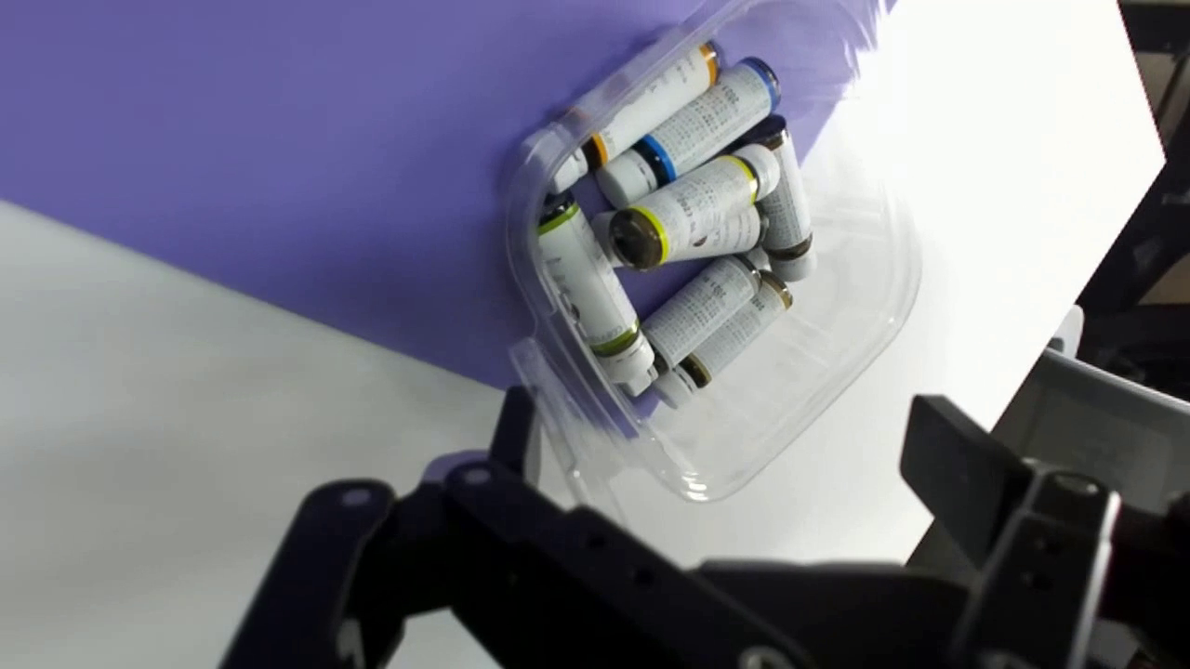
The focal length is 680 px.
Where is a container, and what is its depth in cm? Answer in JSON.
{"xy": [704, 444], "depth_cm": 37.4}
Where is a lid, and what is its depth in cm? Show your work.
Position in the image: (758, 156)
Endpoints: (748, 145), (773, 190)
Size in pixels = √((773 − 748)² + (190 − 145)²) = 51 px
True size ≈ 2.1 cm
Distance = focal length × true size ÷ size in pixels = 680 × 2.1 ÷ 51 = 28.0 cm
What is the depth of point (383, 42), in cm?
21.2
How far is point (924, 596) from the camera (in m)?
0.092
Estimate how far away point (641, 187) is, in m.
0.260
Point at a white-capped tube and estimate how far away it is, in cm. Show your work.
Position in the image: (741, 98)
Endpoints: (607, 198), (773, 72)
Size in pixels = √((773 − 607)² + (198 − 72)²) = 208 px
True size ≈ 8.3 cm
Distance = focal length × true size ÷ size in pixels = 680 × 8.3 ÷ 208 = 27.1 cm
